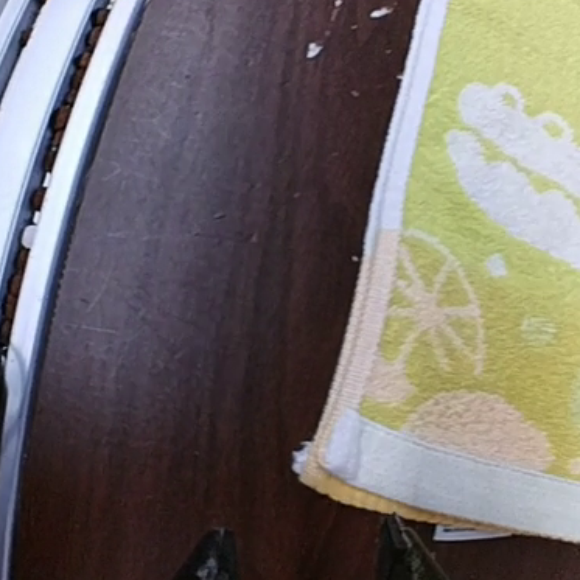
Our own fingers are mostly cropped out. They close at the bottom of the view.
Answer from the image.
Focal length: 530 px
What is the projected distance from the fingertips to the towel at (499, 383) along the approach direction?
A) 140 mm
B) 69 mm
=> B) 69 mm
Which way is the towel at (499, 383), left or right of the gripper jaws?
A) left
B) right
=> B) right
